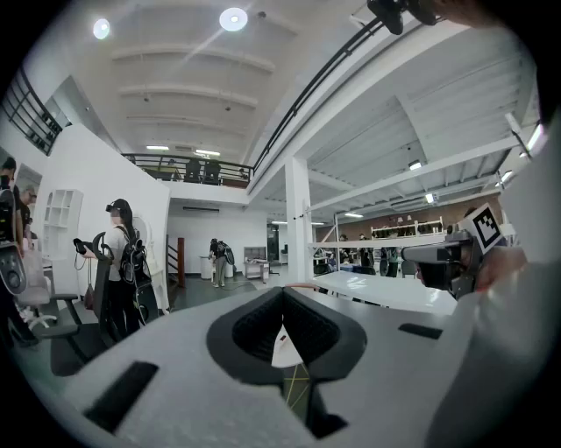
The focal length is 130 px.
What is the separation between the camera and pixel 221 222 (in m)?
4.636

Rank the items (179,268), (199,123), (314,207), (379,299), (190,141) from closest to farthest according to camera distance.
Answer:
(379,299)
(314,207)
(179,268)
(199,123)
(190,141)

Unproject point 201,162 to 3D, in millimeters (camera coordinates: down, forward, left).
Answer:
(-2028, 3823, 2628)

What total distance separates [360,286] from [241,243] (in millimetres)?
4486

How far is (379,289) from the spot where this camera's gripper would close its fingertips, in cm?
127.4

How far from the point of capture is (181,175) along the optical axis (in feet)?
11.298

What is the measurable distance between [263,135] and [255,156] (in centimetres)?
130.3

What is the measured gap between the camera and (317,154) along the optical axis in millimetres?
2064

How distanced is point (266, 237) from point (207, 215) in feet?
8.245

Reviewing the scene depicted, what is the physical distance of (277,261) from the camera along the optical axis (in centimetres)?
586.2

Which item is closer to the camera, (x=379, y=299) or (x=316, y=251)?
(x=379, y=299)

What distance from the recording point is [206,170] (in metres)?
3.790

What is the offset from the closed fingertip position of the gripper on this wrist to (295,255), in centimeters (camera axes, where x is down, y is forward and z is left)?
(35.3, 144.8, -19.0)

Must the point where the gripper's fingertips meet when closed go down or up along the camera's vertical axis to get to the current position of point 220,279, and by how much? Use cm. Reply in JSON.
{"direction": "down", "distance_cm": 148.9}

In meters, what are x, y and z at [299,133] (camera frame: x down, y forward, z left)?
(-1.230, 1.601, -0.273)

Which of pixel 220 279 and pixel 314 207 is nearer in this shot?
pixel 314 207

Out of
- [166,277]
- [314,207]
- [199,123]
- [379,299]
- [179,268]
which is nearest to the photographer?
[379,299]

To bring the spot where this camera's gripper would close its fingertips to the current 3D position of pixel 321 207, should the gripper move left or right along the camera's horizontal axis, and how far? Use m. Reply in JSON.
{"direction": "right", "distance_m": 0.447}

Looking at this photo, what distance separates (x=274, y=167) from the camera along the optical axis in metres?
2.279

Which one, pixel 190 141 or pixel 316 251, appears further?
pixel 190 141

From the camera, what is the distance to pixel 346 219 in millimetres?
4945

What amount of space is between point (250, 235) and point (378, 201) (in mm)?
4556

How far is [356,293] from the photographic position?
0.929 metres

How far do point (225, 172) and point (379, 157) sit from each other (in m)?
4.381

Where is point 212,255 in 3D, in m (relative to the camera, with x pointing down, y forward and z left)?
(0.889, 3.211, 1.768)

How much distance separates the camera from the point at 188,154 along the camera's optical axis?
5304 mm

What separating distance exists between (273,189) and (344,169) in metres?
1.745
